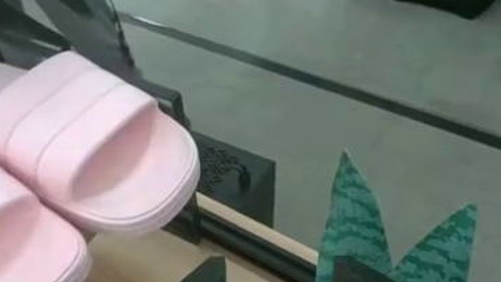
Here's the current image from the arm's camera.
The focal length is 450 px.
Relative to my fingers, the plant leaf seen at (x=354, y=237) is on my right.
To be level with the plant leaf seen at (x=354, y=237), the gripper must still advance 107 mm.
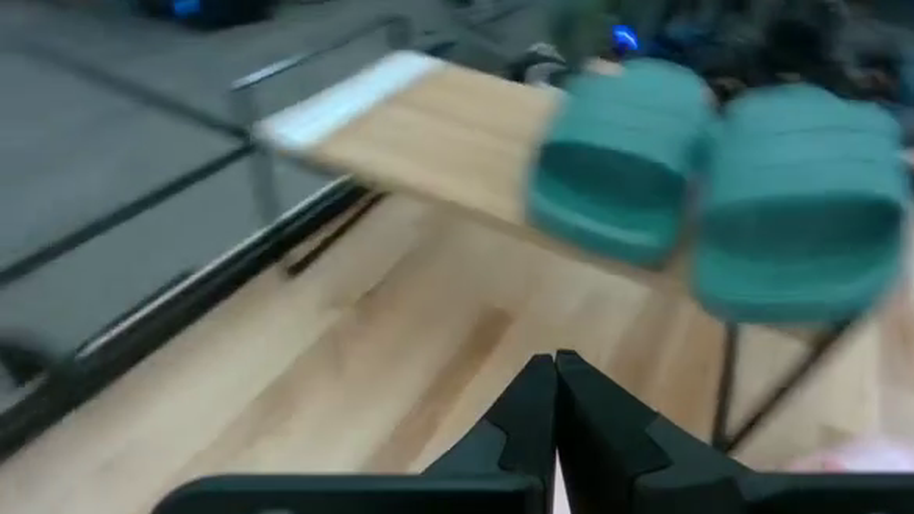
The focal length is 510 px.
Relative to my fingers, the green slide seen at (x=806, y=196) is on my right.
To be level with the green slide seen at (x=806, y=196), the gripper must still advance 160 mm.
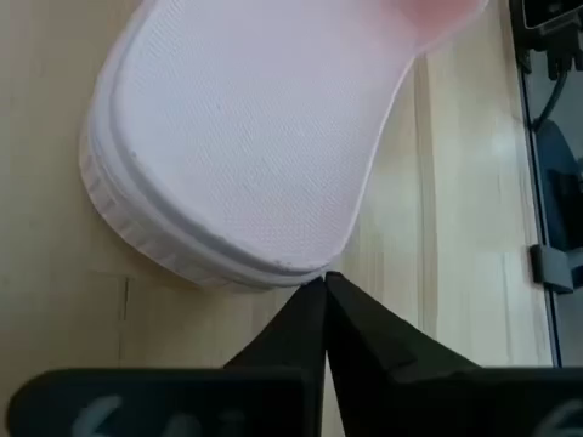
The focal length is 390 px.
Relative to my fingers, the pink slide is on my left.
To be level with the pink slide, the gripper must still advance 16 mm.
